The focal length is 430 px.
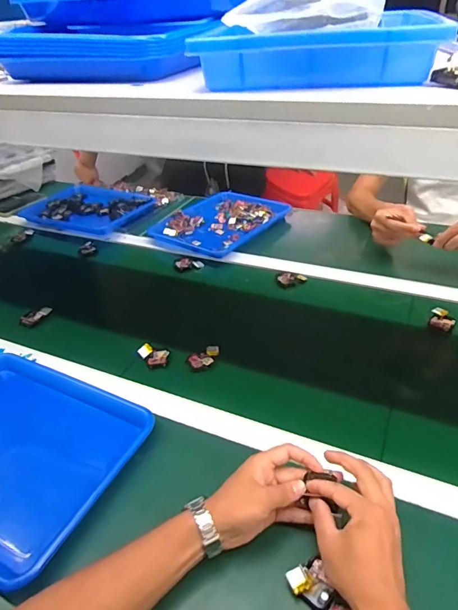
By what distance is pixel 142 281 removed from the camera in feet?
3.78

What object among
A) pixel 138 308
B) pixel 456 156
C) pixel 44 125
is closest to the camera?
pixel 456 156

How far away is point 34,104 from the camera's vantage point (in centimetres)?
44.1

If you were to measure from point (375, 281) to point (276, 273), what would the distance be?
0.20 m

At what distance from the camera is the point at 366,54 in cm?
35.2

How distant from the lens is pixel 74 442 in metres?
0.58

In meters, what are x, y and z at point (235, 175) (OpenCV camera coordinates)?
(0.026, -0.525, 1.747)

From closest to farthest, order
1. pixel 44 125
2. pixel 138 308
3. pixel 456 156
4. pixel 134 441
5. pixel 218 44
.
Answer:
1. pixel 456 156
2. pixel 218 44
3. pixel 44 125
4. pixel 134 441
5. pixel 138 308

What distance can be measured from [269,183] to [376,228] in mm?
956

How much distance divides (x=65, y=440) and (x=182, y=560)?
0.25 m

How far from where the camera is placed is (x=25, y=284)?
1.15m

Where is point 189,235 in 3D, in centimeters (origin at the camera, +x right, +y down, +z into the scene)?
(-9.5, -16.8, 103.5)

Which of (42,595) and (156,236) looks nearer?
(42,595)

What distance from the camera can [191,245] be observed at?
999 mm

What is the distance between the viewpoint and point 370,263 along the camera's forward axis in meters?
0.97

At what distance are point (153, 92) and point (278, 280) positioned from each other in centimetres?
48.5

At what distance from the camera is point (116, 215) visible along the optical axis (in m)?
1.12

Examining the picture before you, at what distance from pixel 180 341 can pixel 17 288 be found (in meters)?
0.46

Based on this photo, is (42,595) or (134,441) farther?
(134,441)

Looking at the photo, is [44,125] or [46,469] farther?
[46,469]

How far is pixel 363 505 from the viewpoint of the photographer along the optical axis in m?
0.40

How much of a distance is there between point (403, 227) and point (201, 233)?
1.505 ft

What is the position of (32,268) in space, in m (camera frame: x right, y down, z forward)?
(-0.519, -0.096, 1.137)
